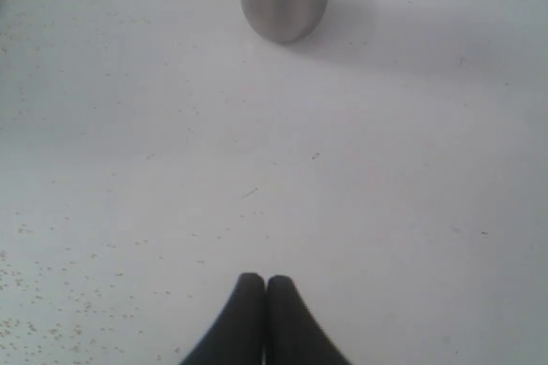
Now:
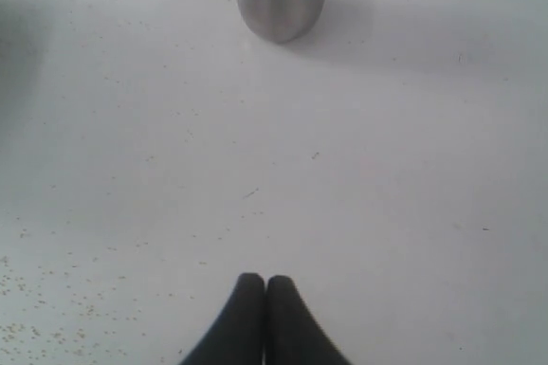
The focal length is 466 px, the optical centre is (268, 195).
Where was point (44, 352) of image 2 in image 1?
[40, 347]
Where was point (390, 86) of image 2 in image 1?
[391, 88]
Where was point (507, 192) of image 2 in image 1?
[507, 197]
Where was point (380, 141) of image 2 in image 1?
[381, 143]
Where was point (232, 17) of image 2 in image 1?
[235, 16]
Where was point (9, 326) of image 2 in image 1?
[6, 321]
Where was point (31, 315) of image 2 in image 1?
[28, 310]
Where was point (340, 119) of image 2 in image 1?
[341, 121]
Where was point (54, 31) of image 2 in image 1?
[56, 26]
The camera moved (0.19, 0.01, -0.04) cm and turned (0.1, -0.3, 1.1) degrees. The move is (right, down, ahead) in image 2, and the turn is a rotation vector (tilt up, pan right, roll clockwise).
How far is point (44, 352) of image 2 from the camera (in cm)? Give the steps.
Same point in image 1: (40, 347)
Lens distortion: small
With the camera's turn undone = (40, 347) rotated by (-0.1, 0.3, -1.1) degrees = (46, 352)
Parallax in x = 46 - 44 = 2 px, too small to triangulate
Depth ~ 32.8 cm
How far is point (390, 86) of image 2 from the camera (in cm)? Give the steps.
Same point in image 1: (391, 88)
Lens distortion: small
With the camera's turn undone = (391, 88) rotated by (-0.1, 0.3, -1.1) degrees = (391, 86)
Parallax in x = 391 - 390 = 1 px, too small to triangulate
Depth ~ 40.3 cm
